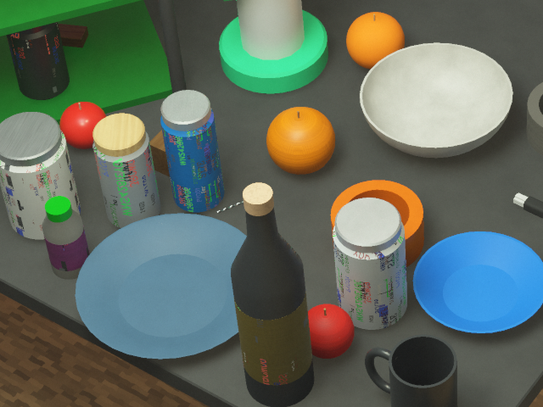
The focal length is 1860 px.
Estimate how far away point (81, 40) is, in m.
2.454
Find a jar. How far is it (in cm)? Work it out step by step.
Location: (125, 169)
Endpoints: (115, 113), (136, 221)
Size in pixels = sqrt((136 - 115)^2 + (221 - 113)^2) = 110 px
Actual size: about 13.6 cm
Distance from the camera = focal length * actual size / size in pixels = 1860 * 13.6 / 110 = 230.0 cm
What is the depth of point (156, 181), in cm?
223.1
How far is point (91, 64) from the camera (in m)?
2.438
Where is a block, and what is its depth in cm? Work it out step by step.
Location: (73, 35)
Endpoints: (60, 34), (86, 37)
Size in pixels = sqrt((86 - 60)^2 + (37 - 34)^2) = 26 px
Actual size: about 3.5 cm
Distance from the camera = focal length * actual size / size in pixels = 1860 * 3.5 / 26 = 250.4 cm
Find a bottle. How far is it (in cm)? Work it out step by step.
Location: (271, 308)
Endpoints: (234, 298), (304, 291)
Size in pixels = sqrt((304 - 234)^2 + (298 - 291)^2) = 70 px
Actual size: about 7.3 cm
Distance from the camera = focal length * actual size / size in pixels = 1860 * 7.3 / 70 = 194.0 cm
